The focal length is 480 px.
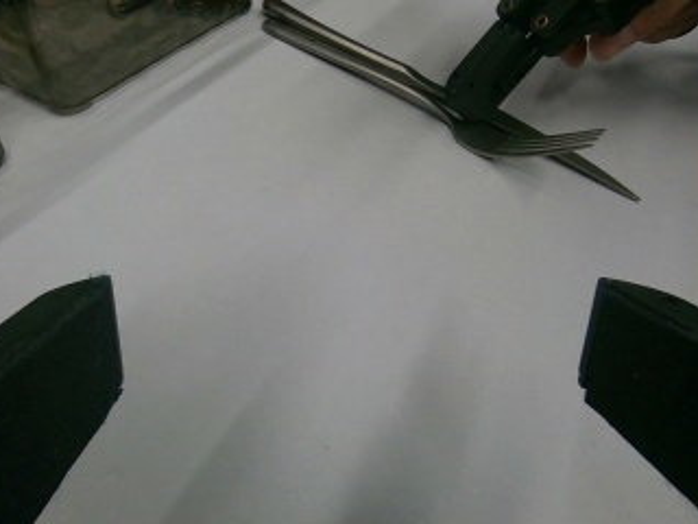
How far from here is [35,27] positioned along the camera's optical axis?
174mm

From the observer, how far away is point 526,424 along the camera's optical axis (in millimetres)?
149

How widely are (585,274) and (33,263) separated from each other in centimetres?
20.4

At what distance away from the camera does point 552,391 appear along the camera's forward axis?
15.8 centimetres

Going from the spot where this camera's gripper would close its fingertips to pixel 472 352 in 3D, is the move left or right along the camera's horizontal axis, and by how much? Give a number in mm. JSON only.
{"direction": "right", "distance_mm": 41}

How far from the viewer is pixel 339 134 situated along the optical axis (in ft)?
0.732

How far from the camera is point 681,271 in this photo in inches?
7.95

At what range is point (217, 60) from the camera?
24.7cm

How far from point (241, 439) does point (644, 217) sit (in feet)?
0.643

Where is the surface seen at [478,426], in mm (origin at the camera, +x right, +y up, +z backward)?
(39, -50, -146)

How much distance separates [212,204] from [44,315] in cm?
12.0

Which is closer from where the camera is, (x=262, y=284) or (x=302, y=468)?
(x=302, y=468)

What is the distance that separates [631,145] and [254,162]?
19.3 centimetres

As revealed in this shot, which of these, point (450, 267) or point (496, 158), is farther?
point (496, 158)

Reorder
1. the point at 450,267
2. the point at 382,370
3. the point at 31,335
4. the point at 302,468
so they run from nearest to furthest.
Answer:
the point at 31,335 → the point at 302,468 → the point at 382,370 → the point at 450,267

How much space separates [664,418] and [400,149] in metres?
0.168

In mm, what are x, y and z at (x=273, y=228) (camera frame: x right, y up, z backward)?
(-29, 13, -181)

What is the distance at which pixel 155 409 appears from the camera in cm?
13.1

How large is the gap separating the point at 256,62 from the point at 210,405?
188 mm

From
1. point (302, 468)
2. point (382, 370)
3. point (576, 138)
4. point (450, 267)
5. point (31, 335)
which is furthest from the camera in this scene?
point (576, 138)

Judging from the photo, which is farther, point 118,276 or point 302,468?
point 118,276

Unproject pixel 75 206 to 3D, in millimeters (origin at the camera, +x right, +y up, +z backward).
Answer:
(-104, 21, -171)

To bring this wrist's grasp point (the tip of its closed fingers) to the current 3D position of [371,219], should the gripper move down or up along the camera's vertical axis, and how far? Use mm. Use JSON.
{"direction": "up", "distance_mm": 25}

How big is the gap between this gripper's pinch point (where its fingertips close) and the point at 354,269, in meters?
0.061

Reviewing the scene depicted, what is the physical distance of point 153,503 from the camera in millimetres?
117

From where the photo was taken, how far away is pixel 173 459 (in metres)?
0.124

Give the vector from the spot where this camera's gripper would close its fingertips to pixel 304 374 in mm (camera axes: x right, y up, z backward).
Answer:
(-14, -27, -32)
